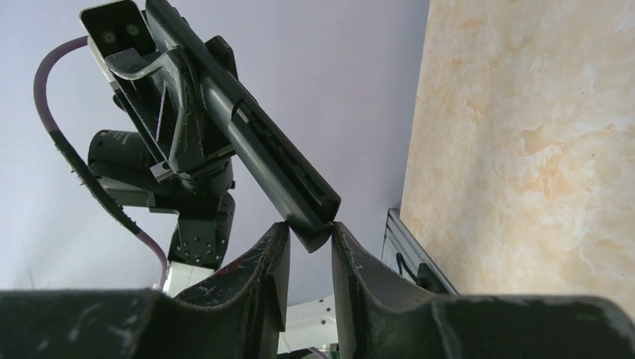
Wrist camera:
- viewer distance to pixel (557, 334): 3.1 centimeters.
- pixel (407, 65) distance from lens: 67.2 centimeters.
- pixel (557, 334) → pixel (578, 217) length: 33.0 centimeters.
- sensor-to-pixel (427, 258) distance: 57.5 centimeters.
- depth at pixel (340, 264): 11.1 centimeters.
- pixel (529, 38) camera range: 34.7 centimeters.
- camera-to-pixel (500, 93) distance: 39.2 centimeters.
